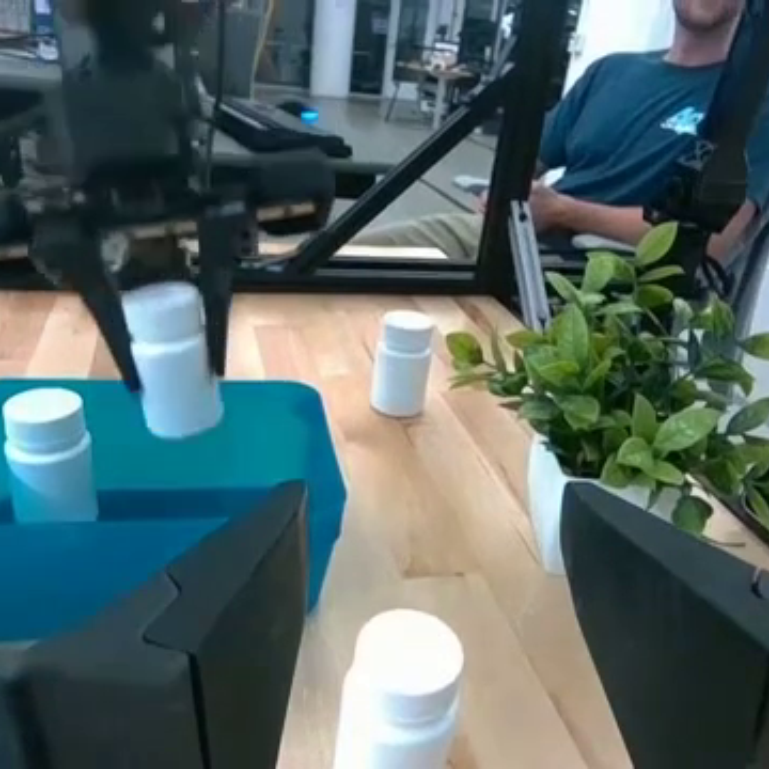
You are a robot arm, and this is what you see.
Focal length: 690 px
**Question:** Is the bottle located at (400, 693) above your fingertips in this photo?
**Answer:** No.

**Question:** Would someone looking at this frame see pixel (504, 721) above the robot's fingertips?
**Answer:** No.

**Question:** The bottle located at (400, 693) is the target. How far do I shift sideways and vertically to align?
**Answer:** Adjust 0.003 meters to the left and 0.106 meters down.

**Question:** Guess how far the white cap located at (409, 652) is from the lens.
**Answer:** Depth: 0.227 meters.

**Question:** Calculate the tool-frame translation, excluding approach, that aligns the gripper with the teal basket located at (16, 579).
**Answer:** To center the teal basket located at (16, 579) on the tool axis, the gripper moves 0.160 meters to the left and 0.115 meters down.

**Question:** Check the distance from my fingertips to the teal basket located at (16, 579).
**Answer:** About 0.244 meters straight-line.

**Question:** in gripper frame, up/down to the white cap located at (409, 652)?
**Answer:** Looks like 0.102 meters down.

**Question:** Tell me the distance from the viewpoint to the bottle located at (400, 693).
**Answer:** That's 0.215 meters.

